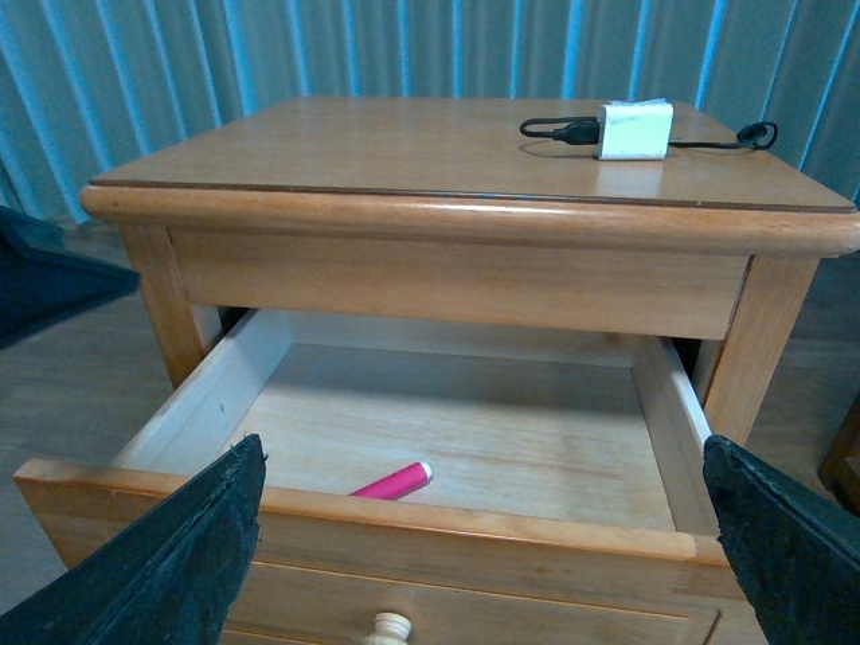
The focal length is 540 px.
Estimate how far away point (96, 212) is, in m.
0.339
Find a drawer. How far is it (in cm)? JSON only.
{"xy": [351, 390], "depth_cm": 46.8}
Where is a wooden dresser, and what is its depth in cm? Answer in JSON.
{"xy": [470, 289], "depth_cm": 33.7}
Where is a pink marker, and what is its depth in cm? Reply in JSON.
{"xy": [417, 476], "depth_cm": 37.0}
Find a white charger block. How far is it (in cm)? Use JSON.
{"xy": [634, 128], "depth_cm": 35.3}
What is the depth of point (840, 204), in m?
0.286
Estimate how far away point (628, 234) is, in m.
0.293
